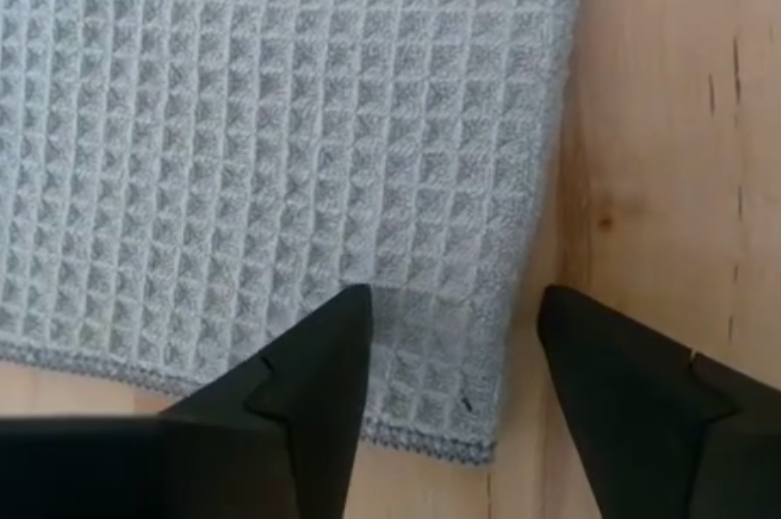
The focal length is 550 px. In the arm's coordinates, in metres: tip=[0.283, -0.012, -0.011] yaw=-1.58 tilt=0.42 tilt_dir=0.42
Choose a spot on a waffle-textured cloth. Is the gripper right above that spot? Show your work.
Waffle-textured cloth: pixel (213, 104)
Spot straight below the gripper: (462, 314)
Error right in the picture ≈ -0.050 m
Error up in the picture ≈ 0.043 m
Picture right, in the arm's axes = (cos(yaw), sin(yaw)) = (cos(-1.58), sin(-1.58)) = (-0.009, -1.000)
Picture up, in the arm's axes = (-sin(yaw), cos(yaw)) = (1.000, -0.009)
Move = error right × picture right + error up × picture up = -0.050 × (-0.009, -1.000) + 0.043 × (1.000, -0.009) = (0.043, 0.050) m
New position = tip + move = (0.283, -0.012) + (0.043, 0.050) = (0.326, 0.038) m
Length of the move = √(0.043² + 0.050²) = 0.066 m
Lined up (within 0.02 m)? 0.066 ≥ 0.02, so no
